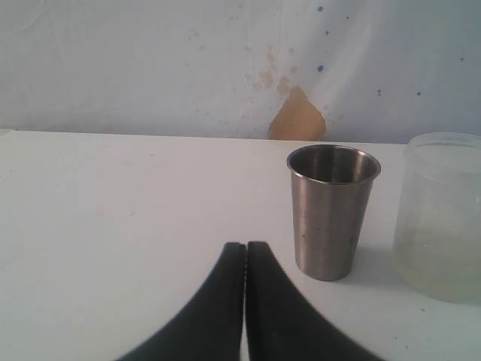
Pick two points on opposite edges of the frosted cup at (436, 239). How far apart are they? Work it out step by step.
Real span ≈ 16.2 cm
Endpoints: (436, 133), (436, 298)
Span in pixels = 298 - 133 = 165 px
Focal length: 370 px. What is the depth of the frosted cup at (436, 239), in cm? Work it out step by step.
Depth = focal length * real span / span in pixels = 370 * 16.2 / 165 = 36.3 cm
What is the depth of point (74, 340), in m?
0.323
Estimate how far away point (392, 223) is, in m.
0.478
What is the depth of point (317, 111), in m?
0.736
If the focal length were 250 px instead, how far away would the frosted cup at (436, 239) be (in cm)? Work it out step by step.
Depth = focal length * real span / span in pixels = 250 * 16.2 / 165 = 24.5 cm
